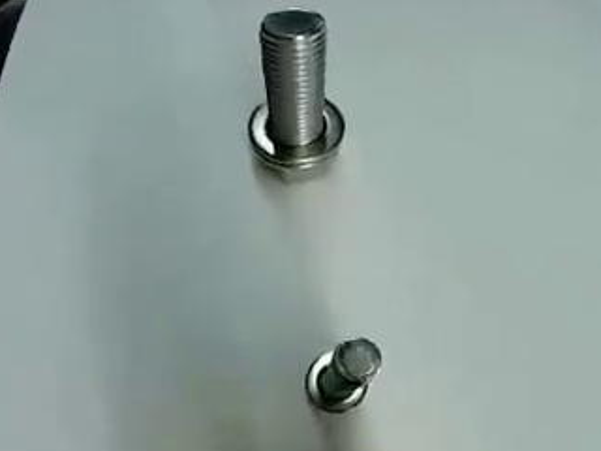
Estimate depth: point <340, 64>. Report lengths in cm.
Depth: 18.9 centimeters.
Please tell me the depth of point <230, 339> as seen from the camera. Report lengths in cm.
It's about 12.9 centimeters away.
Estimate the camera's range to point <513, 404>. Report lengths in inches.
Maybe 4.6 inches.
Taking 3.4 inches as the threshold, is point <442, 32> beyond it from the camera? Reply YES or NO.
YES
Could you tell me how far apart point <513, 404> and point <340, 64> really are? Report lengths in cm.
Around 17.0 centimeters.
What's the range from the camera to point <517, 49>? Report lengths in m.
It's 0.207 meters away.
